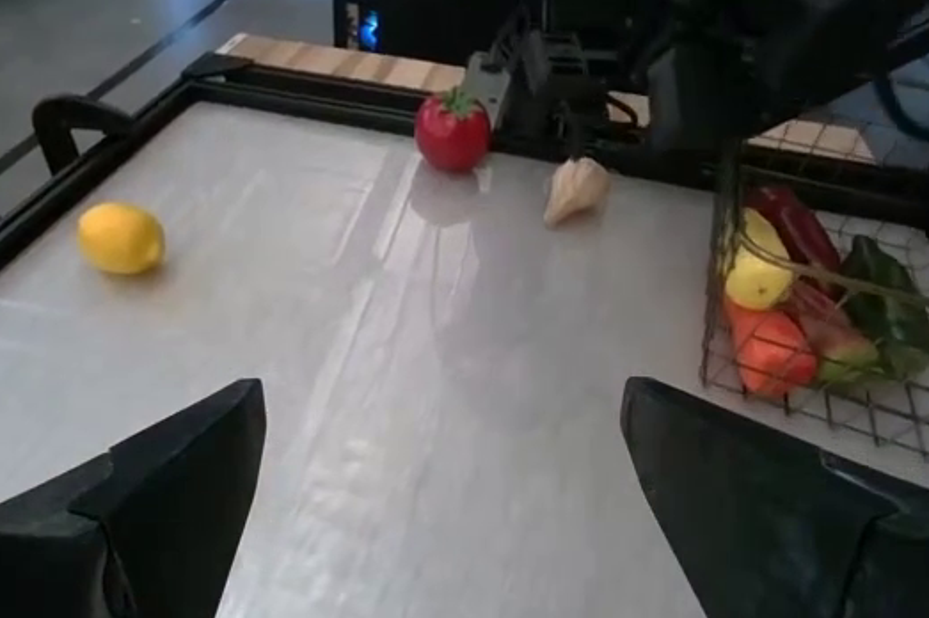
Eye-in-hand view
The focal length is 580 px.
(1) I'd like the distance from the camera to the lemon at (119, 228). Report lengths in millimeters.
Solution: ~404 mm.
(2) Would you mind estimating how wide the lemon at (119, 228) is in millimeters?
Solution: ~57 mm.
